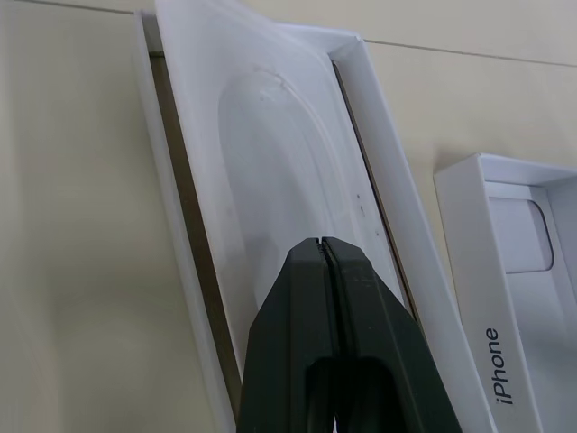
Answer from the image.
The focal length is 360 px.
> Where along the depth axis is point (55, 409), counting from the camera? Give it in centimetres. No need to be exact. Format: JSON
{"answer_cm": 9}
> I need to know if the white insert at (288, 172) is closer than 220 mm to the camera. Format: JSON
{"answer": true}
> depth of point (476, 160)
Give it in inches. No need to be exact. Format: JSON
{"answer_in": 6}
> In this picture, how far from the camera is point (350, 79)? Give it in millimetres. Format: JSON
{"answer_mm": 166}
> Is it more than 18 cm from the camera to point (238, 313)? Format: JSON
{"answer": false}
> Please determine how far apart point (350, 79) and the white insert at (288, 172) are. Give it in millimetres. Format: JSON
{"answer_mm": 62}
